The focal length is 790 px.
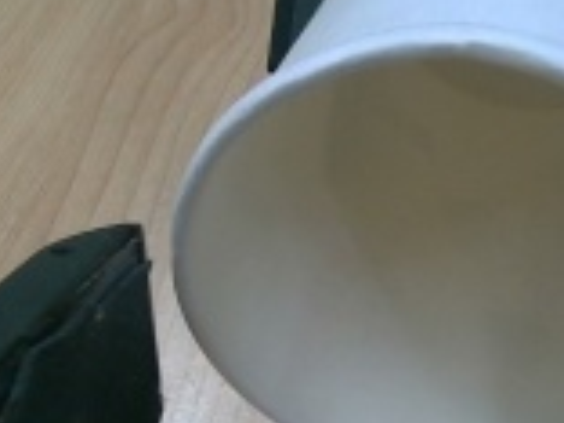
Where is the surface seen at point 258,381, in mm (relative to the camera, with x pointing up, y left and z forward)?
(-20, 2, 91)

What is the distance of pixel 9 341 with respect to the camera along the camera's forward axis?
0.075 m

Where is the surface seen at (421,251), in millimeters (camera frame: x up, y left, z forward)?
(-5, -19, 103)

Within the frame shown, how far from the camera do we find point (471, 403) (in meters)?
0.095

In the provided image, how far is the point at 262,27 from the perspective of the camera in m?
0.326

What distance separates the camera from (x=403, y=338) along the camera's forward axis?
9.9cm

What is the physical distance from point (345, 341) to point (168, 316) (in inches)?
5.56

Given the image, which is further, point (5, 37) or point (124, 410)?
point (5, 37)

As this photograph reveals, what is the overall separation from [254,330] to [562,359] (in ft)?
0.124

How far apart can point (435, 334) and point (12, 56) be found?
0.265 metres

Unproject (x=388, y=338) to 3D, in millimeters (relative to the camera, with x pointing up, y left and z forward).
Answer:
(-16, -14, 98)

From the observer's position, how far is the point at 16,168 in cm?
28.0

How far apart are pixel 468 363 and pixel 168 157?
7.64 inches

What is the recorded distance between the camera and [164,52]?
0.318 m

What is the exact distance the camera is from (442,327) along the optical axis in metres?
0.099

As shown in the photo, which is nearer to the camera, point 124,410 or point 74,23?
point 124,410

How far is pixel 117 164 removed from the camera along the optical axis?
0.277 metres

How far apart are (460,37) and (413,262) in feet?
0.155

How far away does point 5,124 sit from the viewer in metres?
0.296
